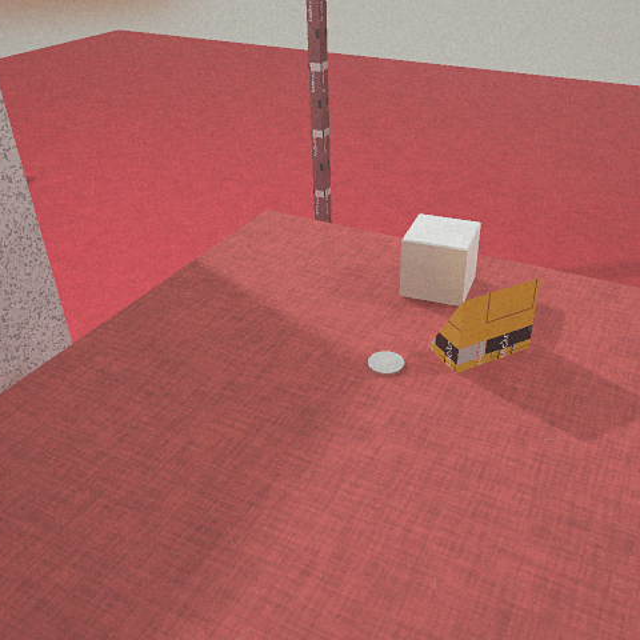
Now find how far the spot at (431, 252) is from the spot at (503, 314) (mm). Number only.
77

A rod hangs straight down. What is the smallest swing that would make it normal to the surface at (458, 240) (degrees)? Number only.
1

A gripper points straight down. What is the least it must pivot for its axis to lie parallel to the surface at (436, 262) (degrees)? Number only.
0

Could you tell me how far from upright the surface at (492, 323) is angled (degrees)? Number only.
0

